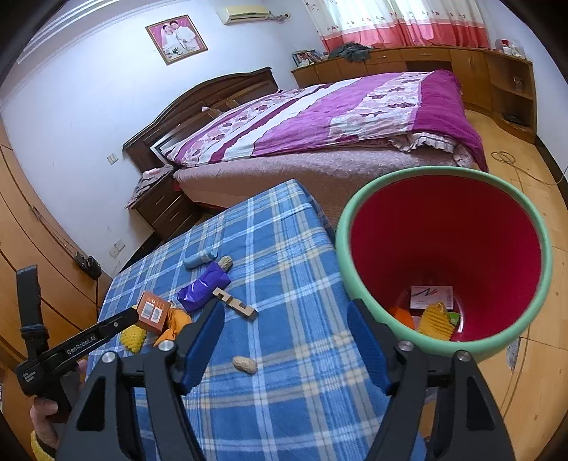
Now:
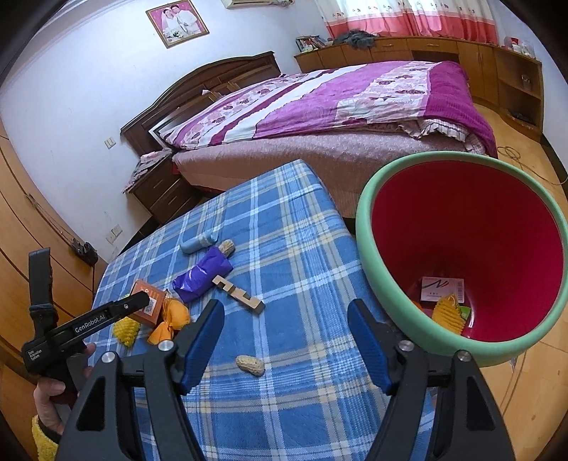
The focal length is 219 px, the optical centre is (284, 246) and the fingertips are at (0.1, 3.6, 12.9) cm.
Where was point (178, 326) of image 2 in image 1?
[180, 329]
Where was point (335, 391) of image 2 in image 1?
[317, 386]
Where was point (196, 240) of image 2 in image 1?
[197, 256]
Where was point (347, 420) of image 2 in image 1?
[328, 412]
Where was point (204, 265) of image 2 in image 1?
[205, 278]
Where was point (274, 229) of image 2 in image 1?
[268, 246]
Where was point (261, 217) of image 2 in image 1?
[256, 235]
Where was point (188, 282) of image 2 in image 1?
[191, 294]
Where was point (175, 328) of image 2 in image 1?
[177, 333]
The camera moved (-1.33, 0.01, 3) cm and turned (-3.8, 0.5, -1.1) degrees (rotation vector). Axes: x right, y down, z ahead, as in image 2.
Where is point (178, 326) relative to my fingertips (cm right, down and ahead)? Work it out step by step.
Match in image 1: (180, 329)
Lens distortion: too large to triangulate
Depth by eye ≈ 20.8 cm
Right of the camera ≈ -11.6 cm
Down from the camera ≈ 8.7 cm
Offset = (right, down, depth) − fingertips = (-11.6, 8.7, 20.8) − (0.1, 3.6, 12.9) = (-11.7, 5.1, 7.9) cm
Between the fingers? no
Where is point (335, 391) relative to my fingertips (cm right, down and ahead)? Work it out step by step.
Match in image 1: (317, 386)
Lens distortion: too large to triangulate
Depth by eye ≈ 13.4 cm
Right of the camera ≈ 3.8 cm
Down from the camera ≈ 10.9 cm
Offset = (right, down, depth) − fingertips = (3.8, 10.9, 13.4) − (0.1, 3.6, 12.9) = (3.7, 7.3, 0.5) cm
Between the fingers? no
